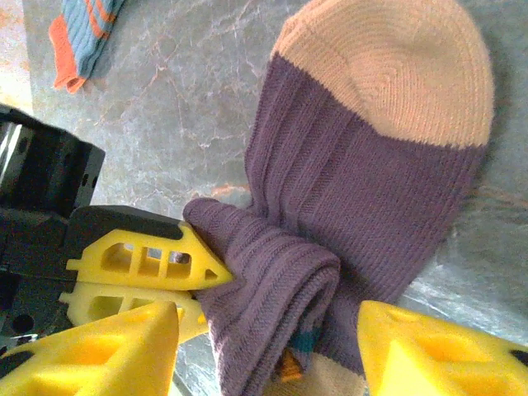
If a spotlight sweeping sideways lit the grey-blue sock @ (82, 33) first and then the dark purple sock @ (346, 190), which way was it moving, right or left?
Right
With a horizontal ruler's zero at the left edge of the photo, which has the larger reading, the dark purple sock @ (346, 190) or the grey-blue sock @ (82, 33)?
The dark purple sock
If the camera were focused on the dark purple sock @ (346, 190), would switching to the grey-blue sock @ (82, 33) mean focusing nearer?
No
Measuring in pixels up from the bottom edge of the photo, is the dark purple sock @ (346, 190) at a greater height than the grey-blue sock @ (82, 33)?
No
